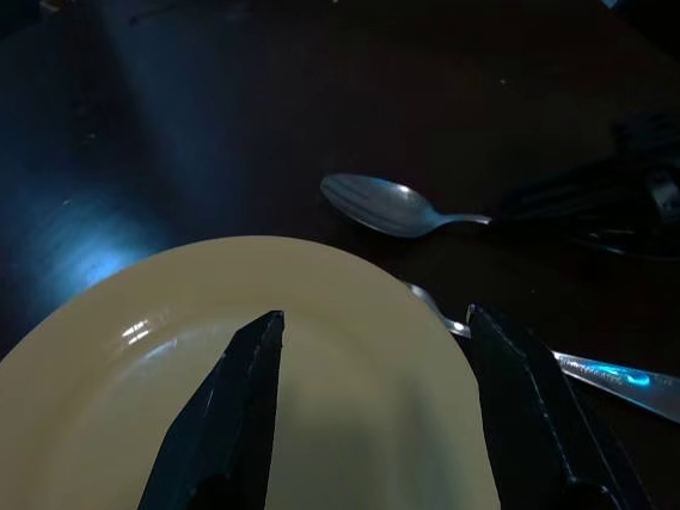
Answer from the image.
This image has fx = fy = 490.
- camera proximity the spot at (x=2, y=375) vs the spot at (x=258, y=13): the spot at (x=2, y=375)
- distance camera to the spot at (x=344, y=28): 445 millimetres
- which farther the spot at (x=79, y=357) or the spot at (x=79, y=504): the spot at (x=79, y=357)
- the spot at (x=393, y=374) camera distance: 190 millimetres
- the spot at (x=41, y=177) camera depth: 340 millimetres
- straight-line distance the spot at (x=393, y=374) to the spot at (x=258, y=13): 423 millimetres
